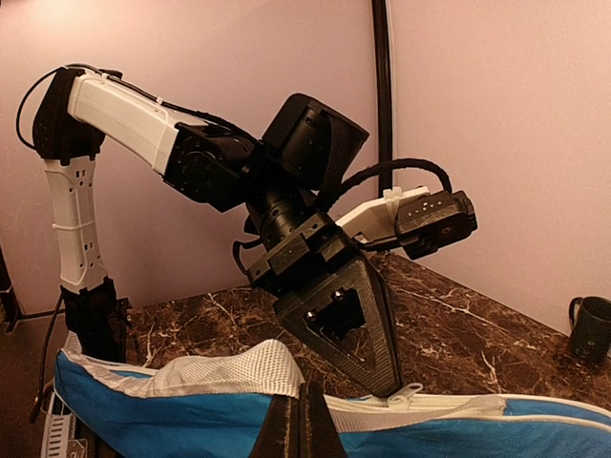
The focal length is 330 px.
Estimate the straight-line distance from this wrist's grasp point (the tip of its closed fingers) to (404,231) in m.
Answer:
0.134

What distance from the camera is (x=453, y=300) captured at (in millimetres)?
626

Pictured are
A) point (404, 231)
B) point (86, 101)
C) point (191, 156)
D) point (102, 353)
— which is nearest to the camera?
point (404, 231)

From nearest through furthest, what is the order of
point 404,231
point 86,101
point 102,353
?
point 404,231, point 86,101, point 102,353

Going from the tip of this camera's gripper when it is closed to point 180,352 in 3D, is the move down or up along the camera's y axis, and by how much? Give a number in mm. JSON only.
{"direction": "down", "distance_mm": 156}

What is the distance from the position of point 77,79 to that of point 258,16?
0.519 metres

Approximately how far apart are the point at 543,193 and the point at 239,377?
0.646 meters

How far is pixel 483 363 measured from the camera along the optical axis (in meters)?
0.430

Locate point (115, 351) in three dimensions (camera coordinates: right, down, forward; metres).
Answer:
(-0.305, 0.206, 0.470)

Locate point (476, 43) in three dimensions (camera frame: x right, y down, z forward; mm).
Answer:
(391, -405, 556)

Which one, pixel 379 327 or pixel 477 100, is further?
pixel 477 100

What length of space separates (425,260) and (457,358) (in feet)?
1.331

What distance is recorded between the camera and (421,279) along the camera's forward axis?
2.400 ft

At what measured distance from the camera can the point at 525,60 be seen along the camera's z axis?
0.468 meters

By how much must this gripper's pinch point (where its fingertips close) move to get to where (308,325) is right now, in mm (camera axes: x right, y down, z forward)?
(7, 6, 98)

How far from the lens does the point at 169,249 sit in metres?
0.701

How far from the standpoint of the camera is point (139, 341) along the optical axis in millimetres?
528

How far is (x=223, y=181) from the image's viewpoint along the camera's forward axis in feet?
0.851

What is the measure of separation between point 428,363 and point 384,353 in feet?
1.155

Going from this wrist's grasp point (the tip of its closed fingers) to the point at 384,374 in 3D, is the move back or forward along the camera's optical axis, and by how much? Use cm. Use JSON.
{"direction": "forward", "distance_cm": 7.1}

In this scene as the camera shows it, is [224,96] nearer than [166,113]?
No

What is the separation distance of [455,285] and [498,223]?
0.568 ft

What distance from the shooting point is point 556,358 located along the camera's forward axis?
0.398m

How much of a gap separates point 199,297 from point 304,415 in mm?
667

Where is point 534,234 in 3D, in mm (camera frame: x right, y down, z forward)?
(468, 9, 529)

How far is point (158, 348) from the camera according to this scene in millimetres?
510

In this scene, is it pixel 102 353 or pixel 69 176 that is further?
pixel 102 353
